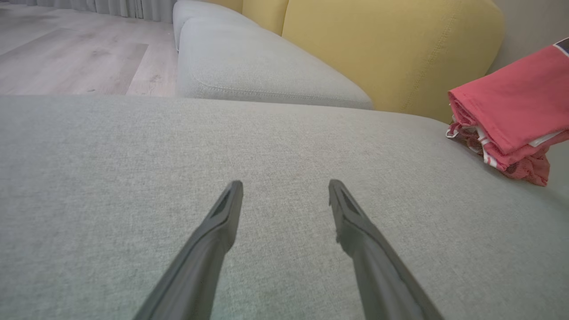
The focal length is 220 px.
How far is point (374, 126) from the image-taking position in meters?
0.355

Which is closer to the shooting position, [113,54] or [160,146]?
[160,146]

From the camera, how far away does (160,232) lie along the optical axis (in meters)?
0.130

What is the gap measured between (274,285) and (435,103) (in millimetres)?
789

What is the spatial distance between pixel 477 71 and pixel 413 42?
0.771 ft

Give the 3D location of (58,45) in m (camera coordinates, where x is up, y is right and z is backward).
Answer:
(0.847, -1.541, -1.374)

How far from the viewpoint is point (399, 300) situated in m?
0.054

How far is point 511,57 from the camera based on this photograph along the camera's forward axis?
24.80 inches

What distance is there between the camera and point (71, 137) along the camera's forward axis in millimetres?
181

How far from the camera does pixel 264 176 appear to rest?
188mm

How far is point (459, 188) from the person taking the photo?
9.94 inches

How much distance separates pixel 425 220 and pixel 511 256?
90 millimetres

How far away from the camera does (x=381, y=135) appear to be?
322 mm

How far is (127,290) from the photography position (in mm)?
105

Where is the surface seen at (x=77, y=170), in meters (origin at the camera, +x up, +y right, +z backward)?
(-0.001, -0.152, -0.153)

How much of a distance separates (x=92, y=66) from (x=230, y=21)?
86.3 centimetres

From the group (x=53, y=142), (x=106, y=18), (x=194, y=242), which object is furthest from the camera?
(x=106, y=18)

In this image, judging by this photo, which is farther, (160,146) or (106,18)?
(106,18)

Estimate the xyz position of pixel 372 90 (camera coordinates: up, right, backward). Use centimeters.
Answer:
(27.5, 30.5, -74.5)

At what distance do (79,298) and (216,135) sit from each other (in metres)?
0.162

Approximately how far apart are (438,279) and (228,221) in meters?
0.160

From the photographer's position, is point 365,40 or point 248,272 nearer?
point 248,272

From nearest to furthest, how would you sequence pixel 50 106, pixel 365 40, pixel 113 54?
pixel 50 106
pixel 365 40
pixel 113 54
